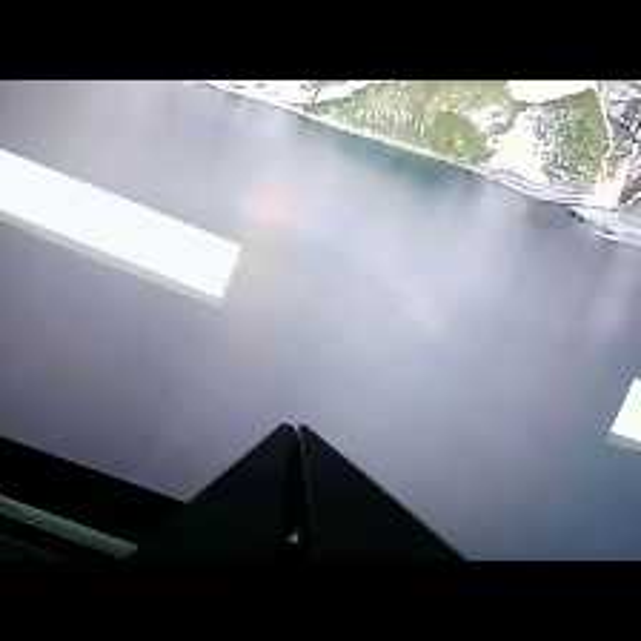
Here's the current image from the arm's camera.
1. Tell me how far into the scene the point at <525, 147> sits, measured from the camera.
The camera is 32.9 cm from the point at <525, 147>.
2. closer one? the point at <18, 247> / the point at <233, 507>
The point at <233, 507> is nearer.
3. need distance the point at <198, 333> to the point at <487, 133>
I get 18.5 cm.
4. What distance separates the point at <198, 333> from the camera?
About 36.9 cm from the camera.
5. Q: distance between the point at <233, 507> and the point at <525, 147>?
Roughly 26.9 cm.
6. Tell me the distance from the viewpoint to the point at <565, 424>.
Around 35.3 cm.
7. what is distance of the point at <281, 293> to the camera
35.8 cm, roughly.
